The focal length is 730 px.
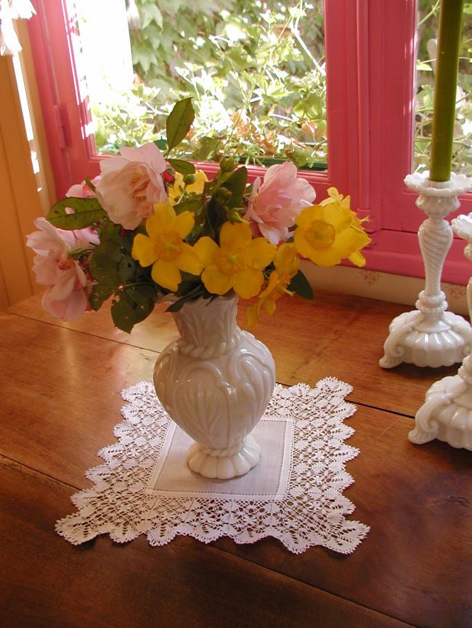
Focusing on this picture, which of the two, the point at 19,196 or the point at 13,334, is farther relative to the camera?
the point at 19,196

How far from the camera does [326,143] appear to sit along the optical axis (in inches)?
57.7

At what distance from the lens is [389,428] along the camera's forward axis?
105 centimetres

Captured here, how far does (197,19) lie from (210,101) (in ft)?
0.57

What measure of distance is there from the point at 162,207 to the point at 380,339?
2.23 feet

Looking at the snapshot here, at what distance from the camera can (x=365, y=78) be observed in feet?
4.35

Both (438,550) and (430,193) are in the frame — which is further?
(430,193)

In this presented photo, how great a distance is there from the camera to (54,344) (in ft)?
4.47

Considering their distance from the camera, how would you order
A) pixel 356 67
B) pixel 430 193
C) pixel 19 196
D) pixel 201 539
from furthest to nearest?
pixel 19 196
pixel 356 67
pixel 430 193
pixel 201 539

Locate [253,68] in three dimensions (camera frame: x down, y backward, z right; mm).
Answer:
(-517, -1540, 36)

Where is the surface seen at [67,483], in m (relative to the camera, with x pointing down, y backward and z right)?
(0.23, -0.98, -0.23)

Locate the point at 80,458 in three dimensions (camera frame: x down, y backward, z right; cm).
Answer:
(20, -103, -22)

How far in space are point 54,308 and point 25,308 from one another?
75 centimetres

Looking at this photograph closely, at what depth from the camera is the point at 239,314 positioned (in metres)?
1.42

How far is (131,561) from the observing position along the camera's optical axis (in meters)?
0.85

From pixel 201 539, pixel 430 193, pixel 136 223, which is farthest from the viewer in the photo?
pixel 430 193

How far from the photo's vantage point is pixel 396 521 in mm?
878

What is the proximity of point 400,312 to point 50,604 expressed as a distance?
2.76 feet

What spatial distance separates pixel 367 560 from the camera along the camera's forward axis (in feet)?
2.70

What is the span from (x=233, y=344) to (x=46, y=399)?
1.41ft

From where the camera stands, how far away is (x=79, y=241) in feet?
2.64

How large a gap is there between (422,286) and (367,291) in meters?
0.12

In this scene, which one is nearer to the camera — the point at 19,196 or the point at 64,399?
the point at 64,399
